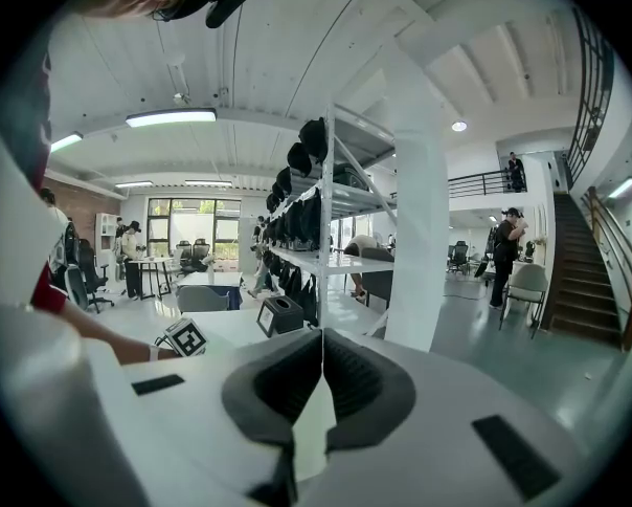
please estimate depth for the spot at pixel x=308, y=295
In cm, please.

74.7 centimetres

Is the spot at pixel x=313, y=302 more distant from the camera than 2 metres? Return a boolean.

False

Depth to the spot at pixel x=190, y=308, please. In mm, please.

1118 millimetres

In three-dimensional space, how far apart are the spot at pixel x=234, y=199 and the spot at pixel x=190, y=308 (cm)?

406.8 centimetres

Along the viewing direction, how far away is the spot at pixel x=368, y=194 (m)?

0.824 metres

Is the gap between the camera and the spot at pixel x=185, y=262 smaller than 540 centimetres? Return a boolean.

True

